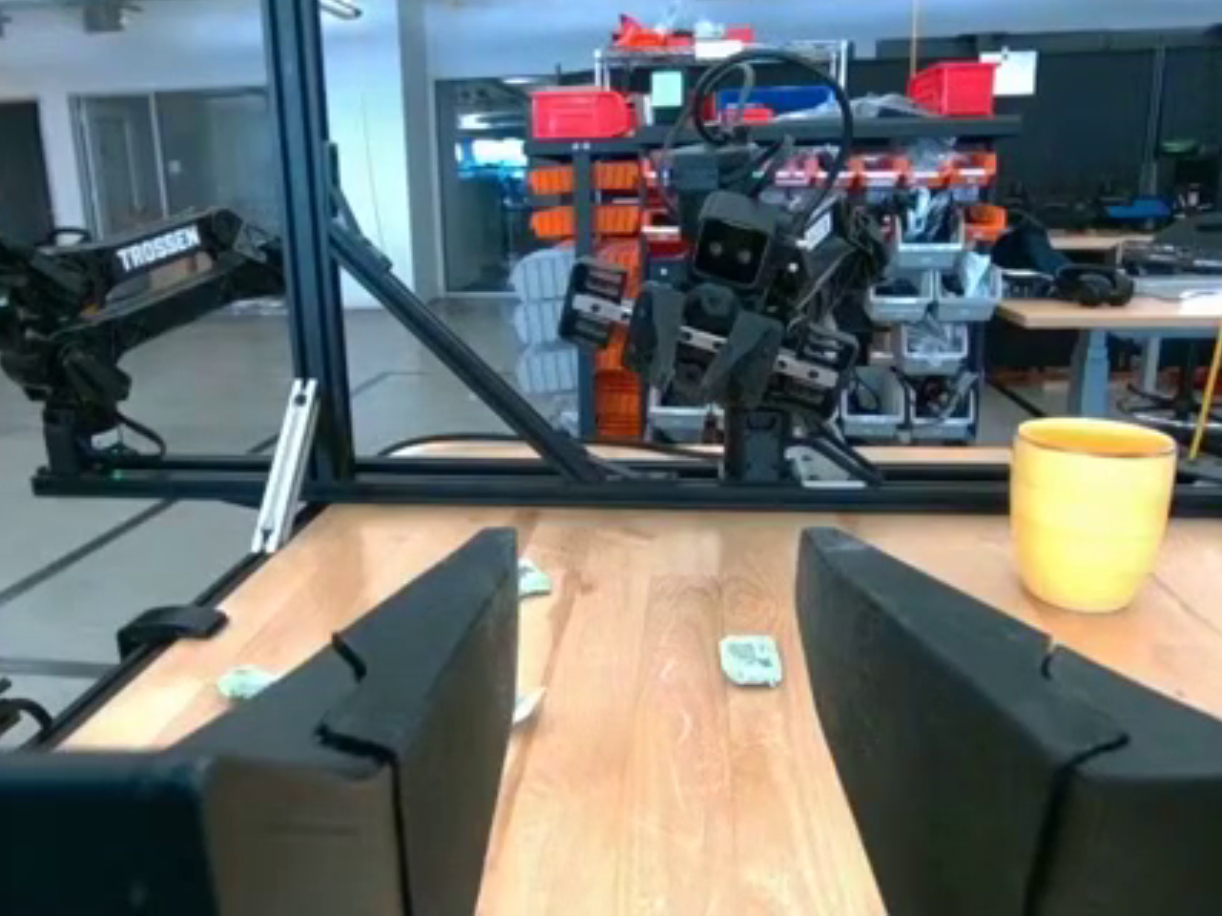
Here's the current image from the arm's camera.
<question>Compute the depth of the cup near (1091, 462) in camera coordinates. (in centimetres)</question>
<answer>52.3 cm</answer>
<question>How long would the cup near (1091, 462) be if I held it up to a ruler (centimetres)?</question>
<answer>11.9 cm</answer>
